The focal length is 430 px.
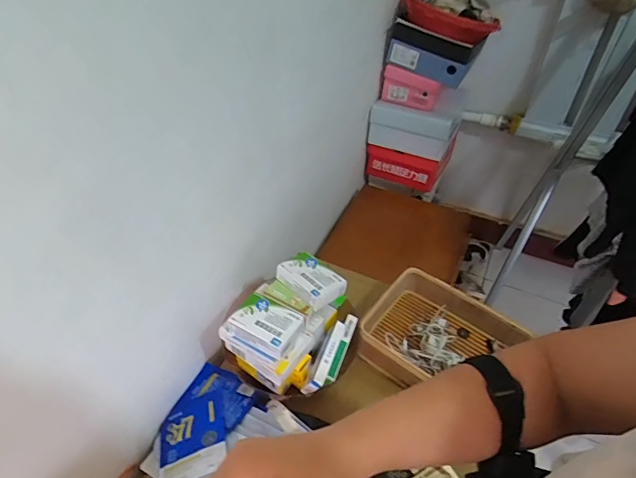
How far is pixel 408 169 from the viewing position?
1332 millimetres

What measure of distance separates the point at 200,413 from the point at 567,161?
1.039m

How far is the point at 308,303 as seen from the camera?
0.724 m

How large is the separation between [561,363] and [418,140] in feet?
3.301

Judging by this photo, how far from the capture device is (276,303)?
72.3 centimetres

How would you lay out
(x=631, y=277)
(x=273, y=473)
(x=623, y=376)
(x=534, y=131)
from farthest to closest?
(x=534, y=131)
(x=631, y=277)
(x=623, y=376)
(x=273, y=473)

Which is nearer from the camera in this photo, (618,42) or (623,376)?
(623,376)

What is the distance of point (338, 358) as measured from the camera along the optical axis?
76.5 centimetres

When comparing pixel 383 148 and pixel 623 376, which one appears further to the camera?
pixel 383 148

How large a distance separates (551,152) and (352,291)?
0.924 m

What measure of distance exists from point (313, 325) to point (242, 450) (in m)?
0.469

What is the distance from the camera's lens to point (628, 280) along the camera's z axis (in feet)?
2.669

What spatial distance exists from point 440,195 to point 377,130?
54.0 centimetres

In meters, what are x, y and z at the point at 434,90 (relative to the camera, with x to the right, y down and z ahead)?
(0.334, -0.427, 1.242)

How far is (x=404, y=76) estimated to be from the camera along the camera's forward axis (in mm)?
1239

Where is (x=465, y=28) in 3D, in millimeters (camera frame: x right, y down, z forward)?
(378, -538, 1110)

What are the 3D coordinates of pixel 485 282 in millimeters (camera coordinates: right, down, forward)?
(644, 165, 1665)

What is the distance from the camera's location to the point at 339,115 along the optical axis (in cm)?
125.2

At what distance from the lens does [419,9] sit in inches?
44.51

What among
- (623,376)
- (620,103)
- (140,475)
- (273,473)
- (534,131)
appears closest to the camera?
(273,473)

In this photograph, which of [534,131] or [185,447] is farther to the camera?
[534,131]

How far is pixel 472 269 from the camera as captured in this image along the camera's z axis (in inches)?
66.40

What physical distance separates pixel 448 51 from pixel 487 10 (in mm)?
215
